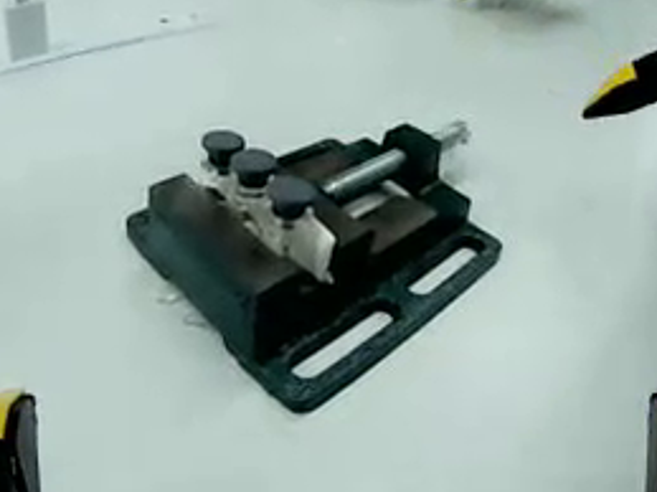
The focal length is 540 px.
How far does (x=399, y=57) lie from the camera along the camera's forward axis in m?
0.524

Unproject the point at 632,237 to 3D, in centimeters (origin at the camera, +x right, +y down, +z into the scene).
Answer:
(20.5, 0.0, 32.2)

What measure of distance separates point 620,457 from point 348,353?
0.416 feet

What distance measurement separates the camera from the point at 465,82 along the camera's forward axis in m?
0.493

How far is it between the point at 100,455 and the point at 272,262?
0.322 feet

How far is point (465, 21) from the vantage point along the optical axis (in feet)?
2.239

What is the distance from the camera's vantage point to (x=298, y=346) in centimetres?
21.7

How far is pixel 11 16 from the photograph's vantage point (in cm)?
38.2

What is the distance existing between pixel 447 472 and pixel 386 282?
0.310 ft

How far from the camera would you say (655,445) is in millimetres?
93

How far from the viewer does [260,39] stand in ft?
1.698

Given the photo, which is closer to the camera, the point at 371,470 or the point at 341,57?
the point at 371,470

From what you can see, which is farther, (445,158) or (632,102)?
(445,158)

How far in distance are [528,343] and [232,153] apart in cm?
16.2

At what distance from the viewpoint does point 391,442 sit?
19.4 centimetres

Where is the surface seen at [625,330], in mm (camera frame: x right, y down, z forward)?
(156, 49, 252)

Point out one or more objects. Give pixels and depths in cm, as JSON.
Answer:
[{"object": "grey rubber stopper", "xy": [257, 168], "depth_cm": 21.4}, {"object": "dark vise", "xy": [315, 257], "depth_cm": 20.7}]

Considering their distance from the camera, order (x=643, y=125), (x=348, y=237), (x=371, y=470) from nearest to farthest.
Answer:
1. (x=371, y=470)
2. (x=348, y=237)
3. (x=643, y=125)
